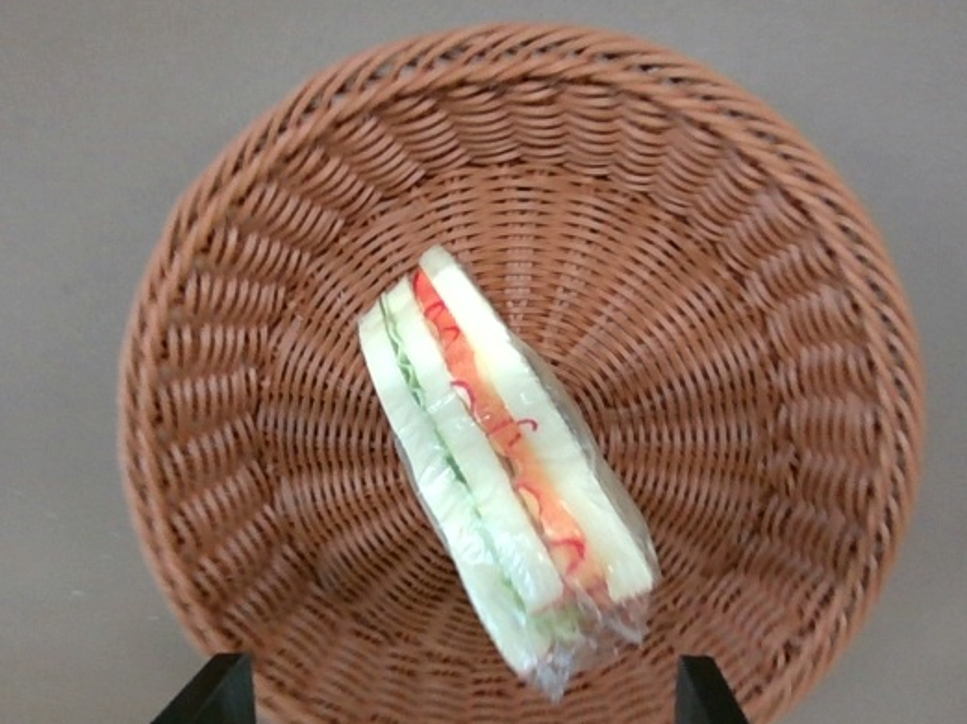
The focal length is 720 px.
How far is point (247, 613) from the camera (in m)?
0.29
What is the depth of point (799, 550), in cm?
28.9
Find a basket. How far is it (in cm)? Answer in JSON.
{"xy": [656, 232], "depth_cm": 28.4}
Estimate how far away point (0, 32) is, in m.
0.28
